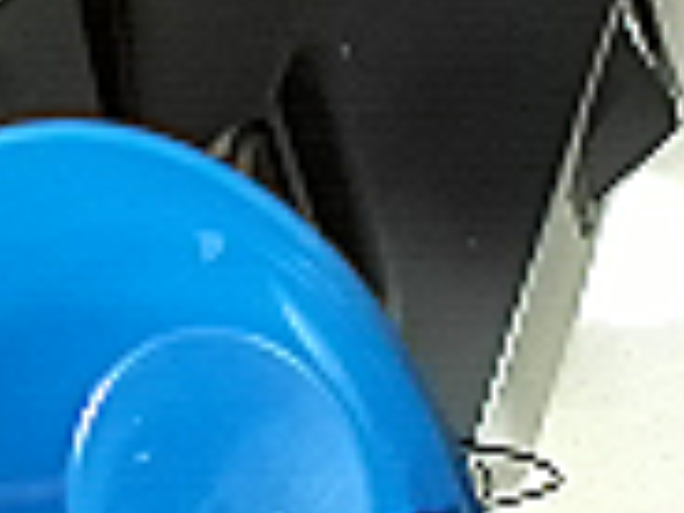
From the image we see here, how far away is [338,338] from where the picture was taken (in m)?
0.129

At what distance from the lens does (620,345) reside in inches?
27.64

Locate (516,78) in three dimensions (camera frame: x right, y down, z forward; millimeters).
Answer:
(109, -111, 418)

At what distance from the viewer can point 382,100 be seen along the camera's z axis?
46.0 centimetres

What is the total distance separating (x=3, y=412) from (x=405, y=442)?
0.366 ft

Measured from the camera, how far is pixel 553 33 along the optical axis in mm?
408

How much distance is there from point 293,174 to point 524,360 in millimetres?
202

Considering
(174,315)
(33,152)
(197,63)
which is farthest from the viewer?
(197,63)

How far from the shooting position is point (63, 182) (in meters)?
0.139

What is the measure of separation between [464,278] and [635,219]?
13.30 inches

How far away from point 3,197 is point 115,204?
23mm

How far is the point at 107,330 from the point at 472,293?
0.293 m

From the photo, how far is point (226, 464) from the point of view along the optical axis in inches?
6.53

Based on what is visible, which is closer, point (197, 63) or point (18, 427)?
point (18, 427)

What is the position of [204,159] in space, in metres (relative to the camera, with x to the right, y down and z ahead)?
(-0.026, -0.018, 0.126)

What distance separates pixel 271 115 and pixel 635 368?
47.3cm

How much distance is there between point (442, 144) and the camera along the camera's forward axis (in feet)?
1.443

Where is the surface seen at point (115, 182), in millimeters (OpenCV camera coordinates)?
(-46, -15, 137)

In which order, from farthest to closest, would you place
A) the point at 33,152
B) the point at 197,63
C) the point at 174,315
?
the point at 197,63 → the point at 174,315 → the point at 33,152

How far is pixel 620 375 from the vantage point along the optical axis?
70.5 centimetres

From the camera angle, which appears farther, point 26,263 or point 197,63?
point 197,63

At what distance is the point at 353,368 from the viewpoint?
13.1cm

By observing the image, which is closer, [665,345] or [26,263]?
[26,263]
